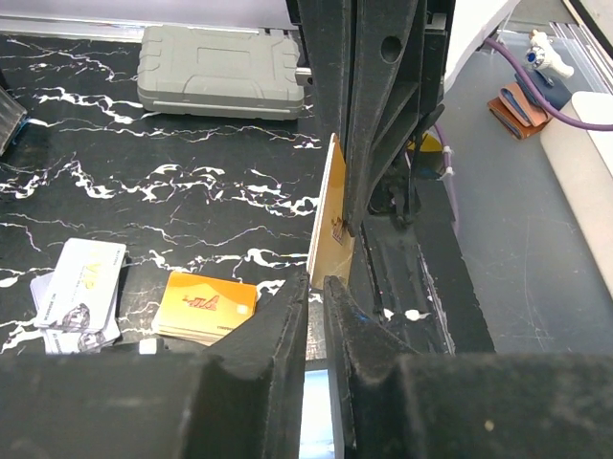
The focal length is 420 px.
> What distance is the surface at (x=281, y=149) from the camera at? Measure in inches. A rough figure will do.
Roughly 21 in.
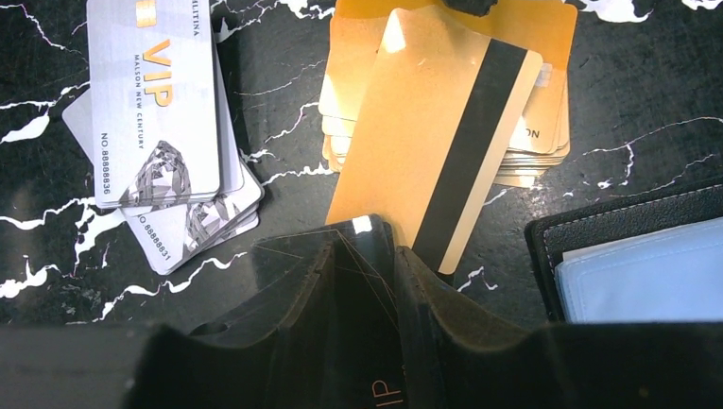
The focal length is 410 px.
> What distance is the surface at (x=108, y=206) from the camera at? Measure in inches. A rough figure will do.
Roughly 7 in.
